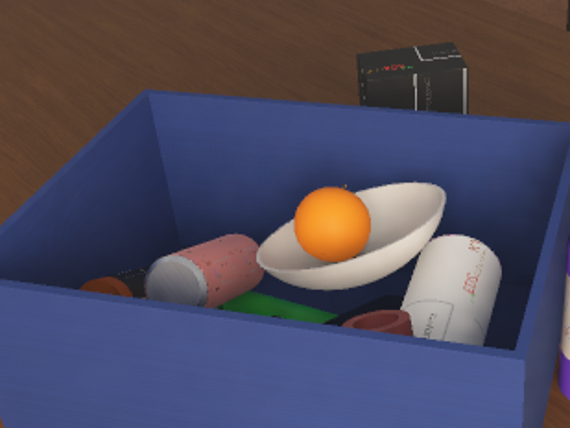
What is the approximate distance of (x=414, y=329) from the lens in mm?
670

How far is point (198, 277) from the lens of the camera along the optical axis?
29.57 inches

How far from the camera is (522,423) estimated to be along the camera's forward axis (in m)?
0.585

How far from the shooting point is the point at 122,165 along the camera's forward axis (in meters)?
0.888

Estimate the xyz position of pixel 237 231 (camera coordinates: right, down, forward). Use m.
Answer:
(-0.047, 0.018, 0.971)

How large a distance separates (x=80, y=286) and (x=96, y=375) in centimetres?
15.8

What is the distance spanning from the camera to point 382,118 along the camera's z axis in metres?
0.844

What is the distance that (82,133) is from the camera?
1.248m

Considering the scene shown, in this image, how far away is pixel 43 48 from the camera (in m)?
1.496

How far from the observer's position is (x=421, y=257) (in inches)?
29.27

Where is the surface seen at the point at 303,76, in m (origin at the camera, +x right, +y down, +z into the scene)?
(0.026, -0.183, 1.326)

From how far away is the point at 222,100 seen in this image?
89.4cm

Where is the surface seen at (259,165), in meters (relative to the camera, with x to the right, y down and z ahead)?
(-0.023, -0.045, 0.918)
